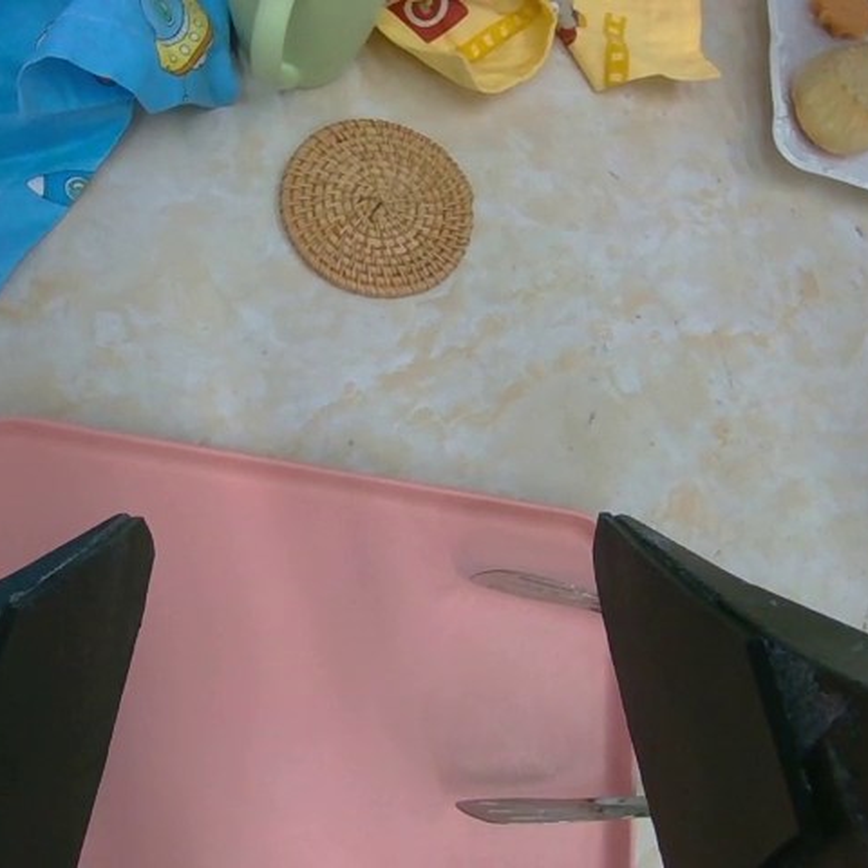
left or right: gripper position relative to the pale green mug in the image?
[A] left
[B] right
B
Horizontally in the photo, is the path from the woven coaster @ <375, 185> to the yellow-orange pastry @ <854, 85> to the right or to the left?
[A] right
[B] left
A
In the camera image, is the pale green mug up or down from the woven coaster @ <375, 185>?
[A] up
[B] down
A
